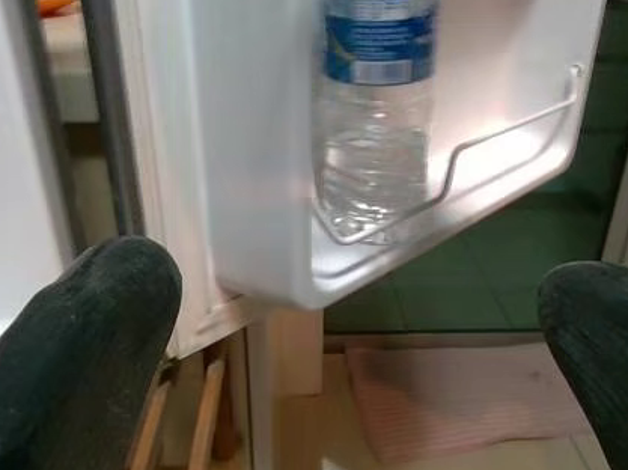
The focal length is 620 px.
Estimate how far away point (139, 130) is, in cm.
28.2
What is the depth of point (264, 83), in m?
0.265
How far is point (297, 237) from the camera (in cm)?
29.6
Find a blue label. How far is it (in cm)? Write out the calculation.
Position in the image: (380, 44)
Opposite edges: (327, 35), (434, 39)
Size in pixels = √((434 − 327)² + (39 − 35)²) = 107 px
Real size ≈ 5.4 cm
Distance = focal length × real size / size in pixels = 620 × 5.4 / 107 = 31.3 cm
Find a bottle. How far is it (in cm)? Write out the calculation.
Position in the image: (374, 104)
Opposite edges: (323, 65), (433, 71)
Size in pixels = √((433 − 323)² + (71 − 65)²) = 110 px
Real size ≈ 5.8 cm
Distance = focal length × real size / size in pixels = 620 × 5.8 / 110 = 32.7 cm
